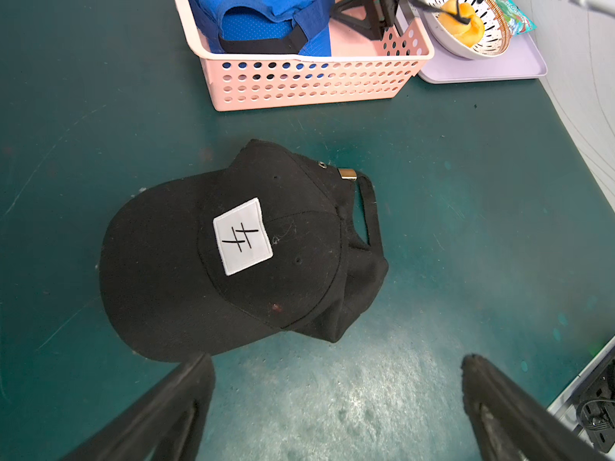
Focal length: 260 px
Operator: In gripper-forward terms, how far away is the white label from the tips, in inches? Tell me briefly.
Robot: Still 4.8 inches.
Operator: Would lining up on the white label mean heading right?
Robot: No.
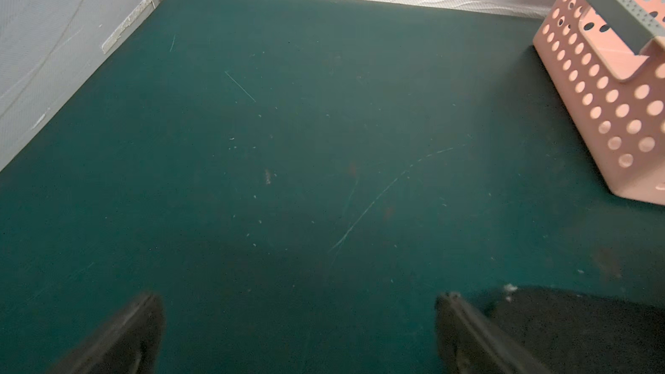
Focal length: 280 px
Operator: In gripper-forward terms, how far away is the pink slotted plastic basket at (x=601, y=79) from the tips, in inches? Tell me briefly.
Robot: Still 5.7 inches.
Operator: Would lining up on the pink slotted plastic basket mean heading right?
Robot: Yes.
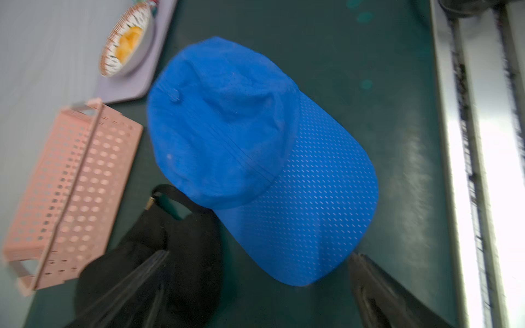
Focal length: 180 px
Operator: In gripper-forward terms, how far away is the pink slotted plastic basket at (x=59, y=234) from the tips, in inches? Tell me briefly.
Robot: Still 5.3 inches.
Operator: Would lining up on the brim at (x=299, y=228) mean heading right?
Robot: Yes.
